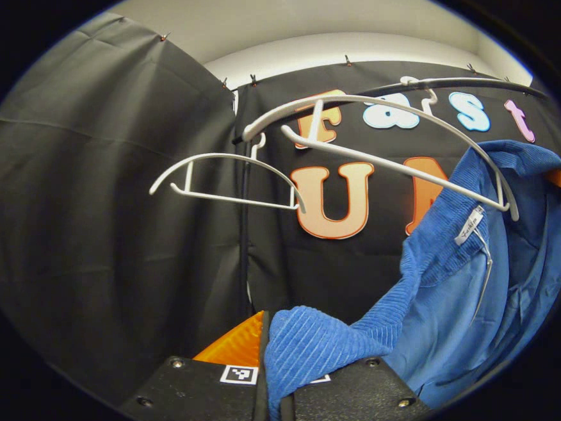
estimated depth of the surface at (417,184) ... 59 centimeters
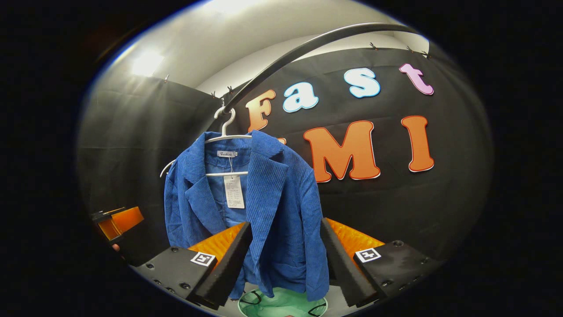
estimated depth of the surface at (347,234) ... 10 centimeters
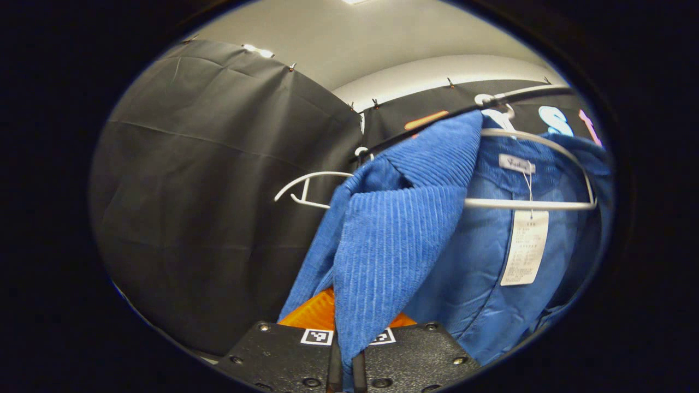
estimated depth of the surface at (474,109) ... 17 centimeters
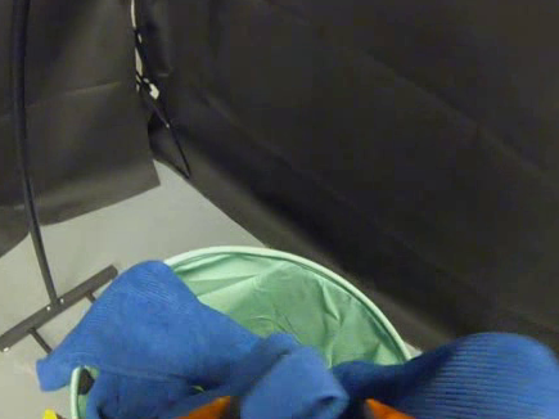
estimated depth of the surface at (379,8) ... 58 centimeters
